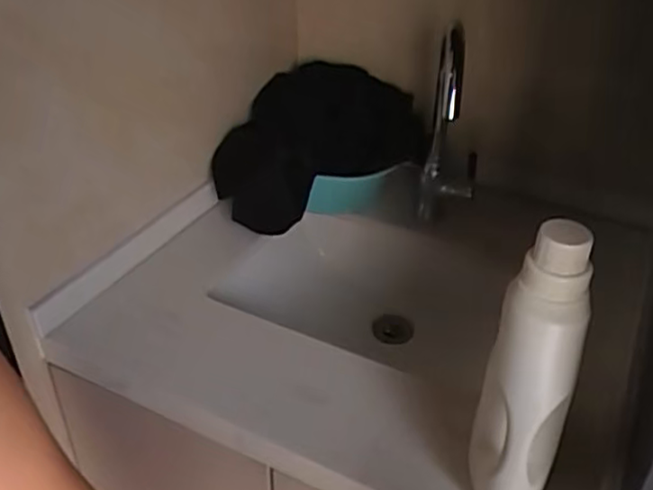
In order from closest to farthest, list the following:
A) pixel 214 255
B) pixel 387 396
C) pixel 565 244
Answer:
pixel 565 244, pixel 387 396, pixel 214 255

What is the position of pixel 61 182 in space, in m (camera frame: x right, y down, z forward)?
(-0.314, -0.074, 0.805)

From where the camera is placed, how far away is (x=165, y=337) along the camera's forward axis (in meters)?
0.909

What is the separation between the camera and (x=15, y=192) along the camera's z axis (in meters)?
0.779

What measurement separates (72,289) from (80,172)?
6.23 inches

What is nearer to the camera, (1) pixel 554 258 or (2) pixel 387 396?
(1) pixel 554 258

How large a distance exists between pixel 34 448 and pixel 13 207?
54.8 centimetres

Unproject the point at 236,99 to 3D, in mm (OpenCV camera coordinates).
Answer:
(-140, -226, 1057)

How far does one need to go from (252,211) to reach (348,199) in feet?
0.486

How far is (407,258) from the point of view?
109.8 cm

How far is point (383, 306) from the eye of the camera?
43.90 inches

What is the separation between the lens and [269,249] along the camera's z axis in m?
1.020

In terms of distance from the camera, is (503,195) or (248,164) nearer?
(248,164)

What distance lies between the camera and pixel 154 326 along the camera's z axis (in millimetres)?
916

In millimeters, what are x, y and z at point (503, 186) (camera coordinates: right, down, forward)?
(299, -100, 1157)

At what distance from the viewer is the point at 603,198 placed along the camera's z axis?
1167 mm

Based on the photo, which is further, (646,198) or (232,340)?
(646,198)

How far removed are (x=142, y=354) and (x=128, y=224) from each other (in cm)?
17.3

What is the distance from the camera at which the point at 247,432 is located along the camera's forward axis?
775mm

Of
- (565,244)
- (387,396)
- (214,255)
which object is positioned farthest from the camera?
(214,255)

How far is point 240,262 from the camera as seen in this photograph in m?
0.982

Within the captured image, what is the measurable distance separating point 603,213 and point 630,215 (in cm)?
4.3

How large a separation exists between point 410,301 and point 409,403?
309mm
